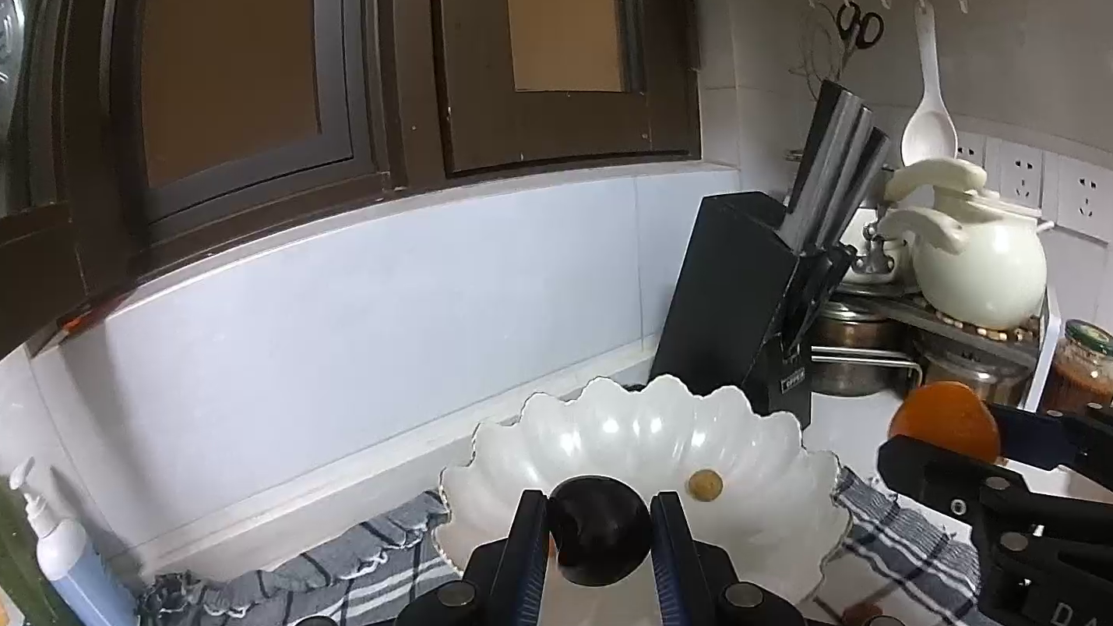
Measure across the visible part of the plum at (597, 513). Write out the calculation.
True size ≈ 2.9 cm
Edge pixels: (587, 475), (615, 583)
Apparent size = sqrt((615 - 587)^2 + (583 - 475)^2) = 112 px
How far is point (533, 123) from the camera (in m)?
0.44
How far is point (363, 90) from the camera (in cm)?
38.3
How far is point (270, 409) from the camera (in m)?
0.32
